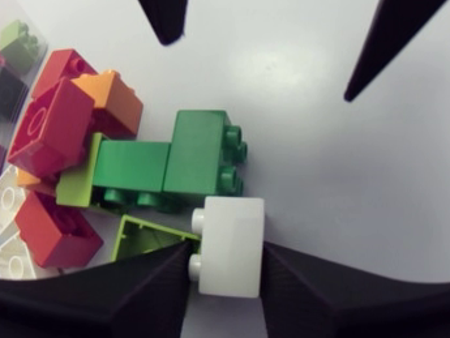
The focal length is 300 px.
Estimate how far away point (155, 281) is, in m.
0.06
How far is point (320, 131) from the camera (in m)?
0.13
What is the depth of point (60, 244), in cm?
10.8
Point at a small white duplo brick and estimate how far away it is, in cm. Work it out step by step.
Pixel: (226, 247)
Endpoints: (227, 297), (230, 197)
Span in the image = √((230 − 227)² + (297 − 197)²) = 100 px
True span ≈ 3.3 cm
Distance from the camera = focal length × true span / span in the image = 300 × 3.3 / 100 = 9.9 cm
